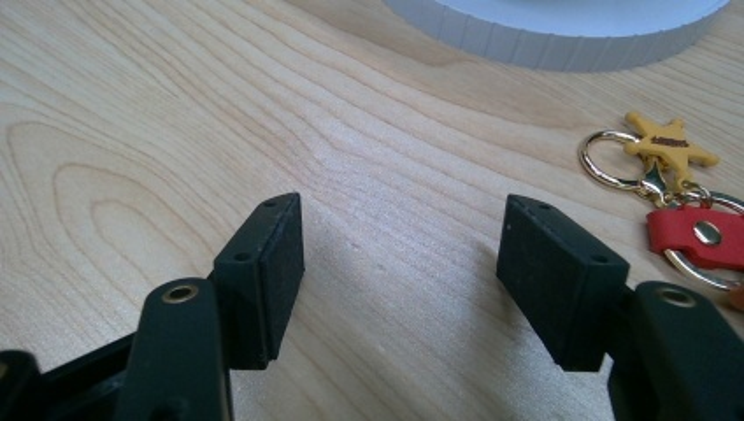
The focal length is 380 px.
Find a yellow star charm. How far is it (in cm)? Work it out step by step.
Location: (662, 144)
Edge pixels: (626, 115), (689, 163)
Size in pixels = √((689 - 626)² + (163 - 115)²) = 79 px
Actual size ≈ 2.4 cm
Depth = focal length × actual size / size in pixels = 380 × 2.4 / 79 = 11.5 cm
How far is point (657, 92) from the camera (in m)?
0.14
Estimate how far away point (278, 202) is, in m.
0.09
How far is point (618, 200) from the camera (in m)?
0.12
